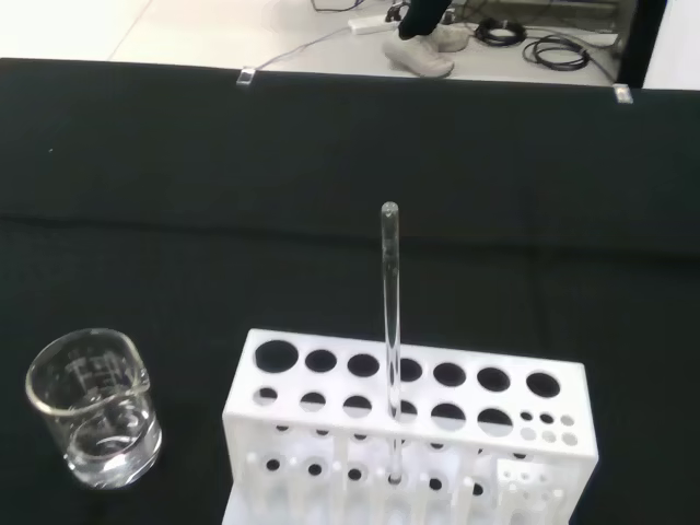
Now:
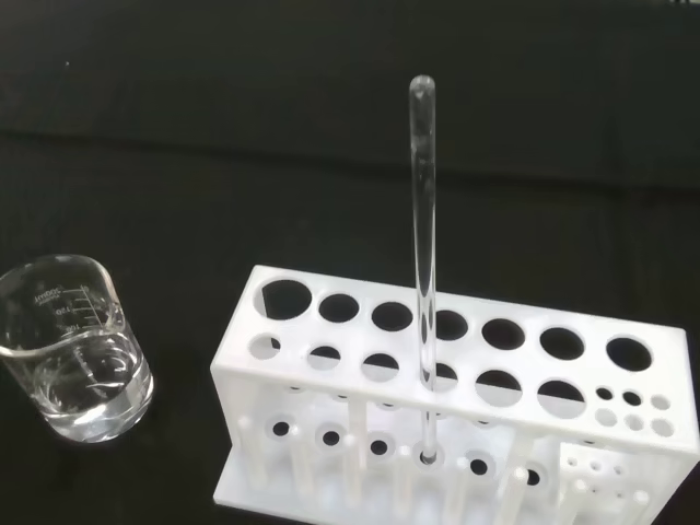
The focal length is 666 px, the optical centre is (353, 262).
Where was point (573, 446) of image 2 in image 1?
[507, 461]
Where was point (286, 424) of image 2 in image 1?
[276, 461]
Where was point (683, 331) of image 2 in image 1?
[582, 365]
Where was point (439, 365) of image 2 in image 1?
[402, 402]
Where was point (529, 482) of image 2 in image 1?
[475, 492]
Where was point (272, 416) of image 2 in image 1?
[266, 454]
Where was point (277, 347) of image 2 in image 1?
[274, 395]
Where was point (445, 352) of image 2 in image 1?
[407, 391]
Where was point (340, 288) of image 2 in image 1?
[321, 344]
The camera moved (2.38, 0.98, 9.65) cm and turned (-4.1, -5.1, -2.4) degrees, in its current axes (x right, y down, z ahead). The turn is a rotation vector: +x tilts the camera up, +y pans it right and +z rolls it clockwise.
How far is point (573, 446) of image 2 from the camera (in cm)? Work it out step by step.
In image 1: (507, 461)
Lens distortion: small
Corrected for the turn = (507, 461) rotated by (4.1, 5.1, 2.4) degrees = (560, 422)
Shift in y = 422 - 446 = -24 px
Pixels from centre = 422 - 262 = 160 px
Depth = (focal length · move down - pixels from centre · move ahead) / shift = (666 · 0.98 - 160 · 9.65) / (-24) = (652.68 - 1544) / (-24) = -891.32 / (-24) = 37.1 cm
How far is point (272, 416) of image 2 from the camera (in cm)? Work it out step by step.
In image 1: (266, 454)
Lens distortion: small
Corrected for the turn = (266, 454) rotated by (4.1, 5.1, 2.4) degrees = (320, 400)
Shift in x = 320 - 272 = 48 px
Pixels from centre = 320 - 353 = -33 px
Depth = (focal length · move right - pixels from centre · move ahead) / shift = (666 · 2.38 - (-33) · 9.65) / 48 = (1585.08 - (-318.45)) / 48 = 1903.53 / 48 = 39.7 cm
